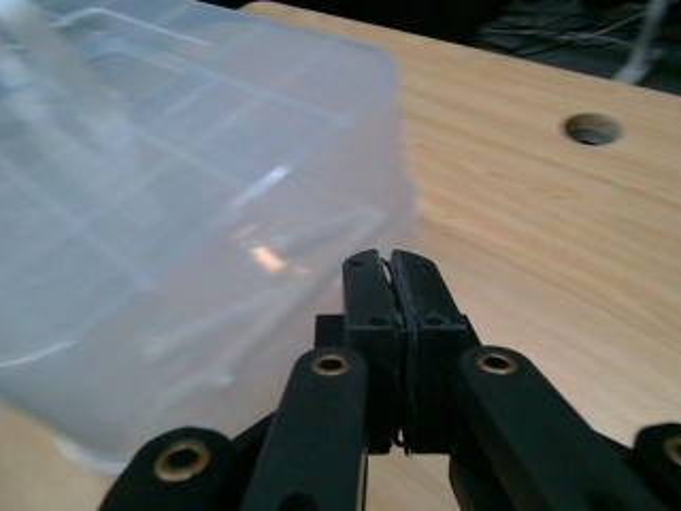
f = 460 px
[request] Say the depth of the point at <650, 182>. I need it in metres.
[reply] 0.361 metres
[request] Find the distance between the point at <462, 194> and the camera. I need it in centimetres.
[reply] 38.3 centimetres
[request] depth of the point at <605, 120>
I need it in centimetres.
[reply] 42.3 centimetres
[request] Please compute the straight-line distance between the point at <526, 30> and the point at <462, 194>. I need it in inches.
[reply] 71.0 inches
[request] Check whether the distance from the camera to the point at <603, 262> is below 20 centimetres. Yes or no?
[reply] no
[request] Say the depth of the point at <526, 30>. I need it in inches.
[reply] 72.3 inches
